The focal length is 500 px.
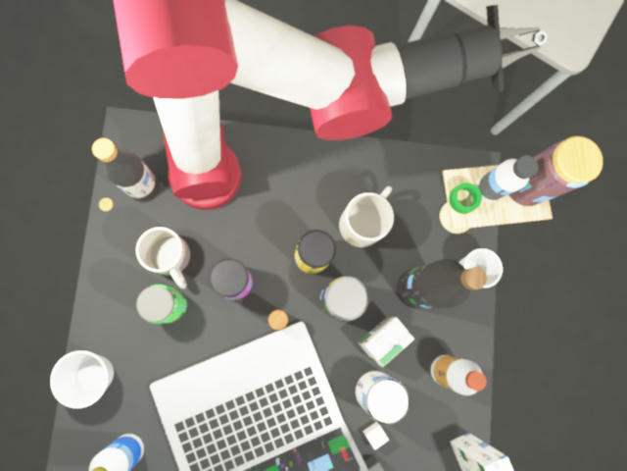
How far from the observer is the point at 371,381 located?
0.859 m

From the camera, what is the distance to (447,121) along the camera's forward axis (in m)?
1.680

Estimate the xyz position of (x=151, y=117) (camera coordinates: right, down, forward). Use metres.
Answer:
(-0.318, -0.232, 0.990)

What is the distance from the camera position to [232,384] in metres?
0.914

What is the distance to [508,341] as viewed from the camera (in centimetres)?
158.3

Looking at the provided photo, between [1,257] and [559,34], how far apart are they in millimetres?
1662

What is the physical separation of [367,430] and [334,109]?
23.47 inches

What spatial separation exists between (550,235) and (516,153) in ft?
0.959

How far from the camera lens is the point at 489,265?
949 mm

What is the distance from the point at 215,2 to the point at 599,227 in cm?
160.4

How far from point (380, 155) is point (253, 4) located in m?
0.976

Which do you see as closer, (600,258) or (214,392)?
(214,392)

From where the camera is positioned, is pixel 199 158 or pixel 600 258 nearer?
pixel 199 158

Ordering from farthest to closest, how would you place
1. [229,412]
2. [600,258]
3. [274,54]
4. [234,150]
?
[600,258] > [234,150] > [229,412] > [274,54]

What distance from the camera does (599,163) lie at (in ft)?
2.191

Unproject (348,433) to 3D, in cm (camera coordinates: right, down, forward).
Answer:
(6.1, 34.4, 87.9)

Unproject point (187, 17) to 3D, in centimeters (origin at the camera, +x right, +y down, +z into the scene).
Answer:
(-10.5, -18.2, 42.1)

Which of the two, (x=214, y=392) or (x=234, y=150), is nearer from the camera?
(x=214, y=392)

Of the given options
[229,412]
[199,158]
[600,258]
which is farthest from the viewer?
[600,258]

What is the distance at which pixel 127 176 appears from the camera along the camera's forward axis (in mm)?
815

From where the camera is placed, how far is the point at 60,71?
1609 mm

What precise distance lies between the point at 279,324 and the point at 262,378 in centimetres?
12.2

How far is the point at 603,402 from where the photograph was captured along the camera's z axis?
1576mm
